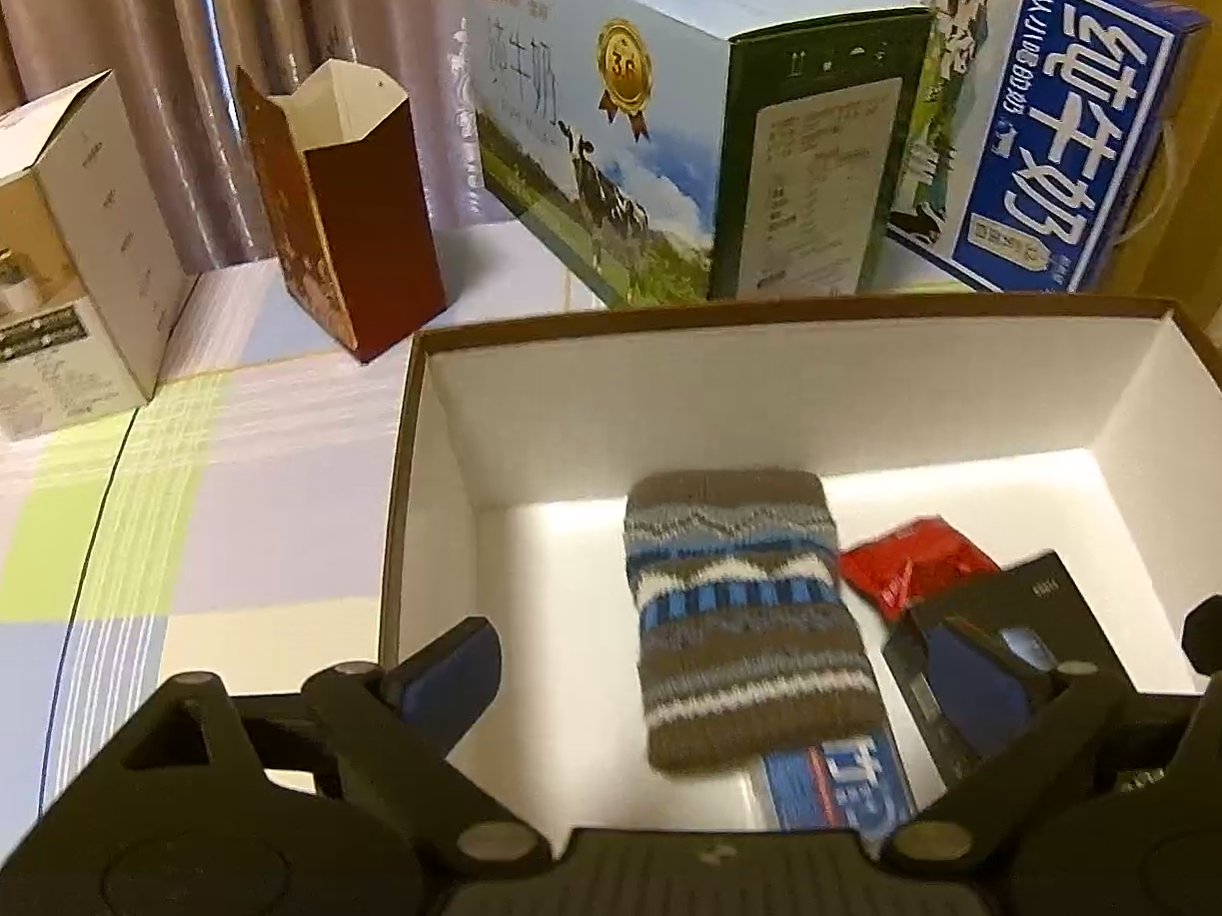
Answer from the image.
<question>Assuming the white-lined brown cardboard box seen at (787,403) stays put, should the red packet be carried down or up in the picture to reach it? Answer in JSON.</question>
<answer>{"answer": "up"}</answer>
<question>Using the wrist camera's axes, express the position of the red packet seen at (911,563) relative to the patterned knitted sock seen at (746,614) as left/right, up/down and forward/back distances. (Unit: meters) Positive means right and down and forward. Answer in JSON.</question>
<answer>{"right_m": 0.072, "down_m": -0.013, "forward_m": 0.032}</answer>
<question>Considering the gripper fingers open to 0.1 m, is the patterned knitted sock narrow enough to fit between them? Answer in JSON.</question>
<answer>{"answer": true}</answer>
